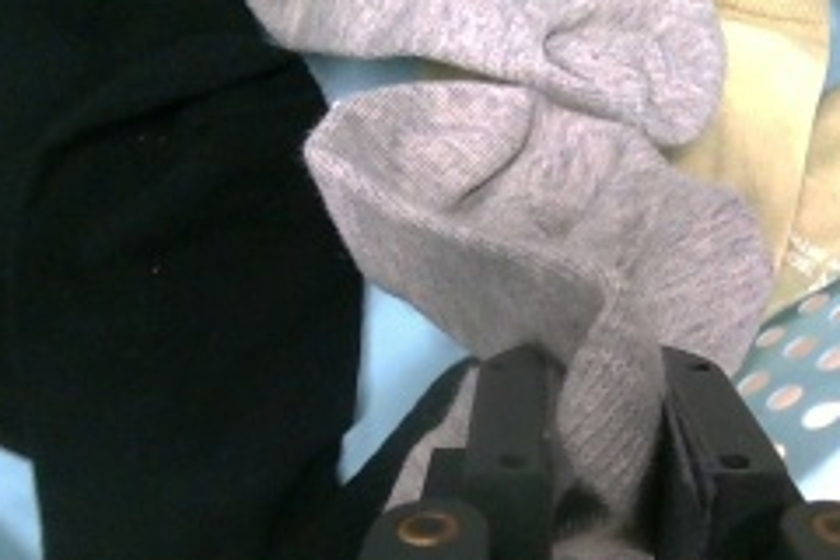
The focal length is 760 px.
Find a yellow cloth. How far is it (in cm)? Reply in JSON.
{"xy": [803, 152], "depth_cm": 19.3}
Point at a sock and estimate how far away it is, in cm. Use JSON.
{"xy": [579, 19], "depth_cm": 17.5}
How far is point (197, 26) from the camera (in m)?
0.175
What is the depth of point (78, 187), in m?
0.175
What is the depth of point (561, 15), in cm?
17.3
